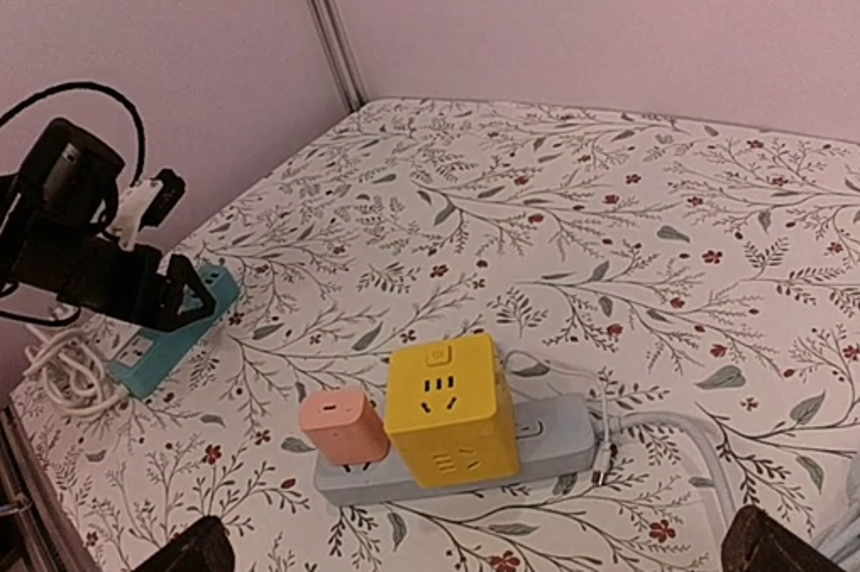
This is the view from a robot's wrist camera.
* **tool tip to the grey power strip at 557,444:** 23 cm
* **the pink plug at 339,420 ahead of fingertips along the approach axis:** 18 cm
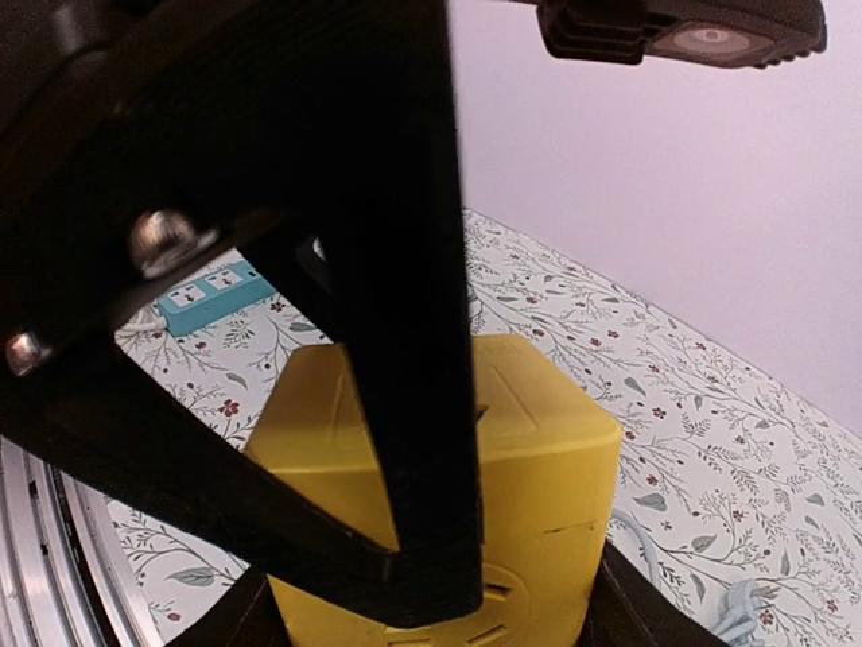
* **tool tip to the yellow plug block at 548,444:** 5 cm
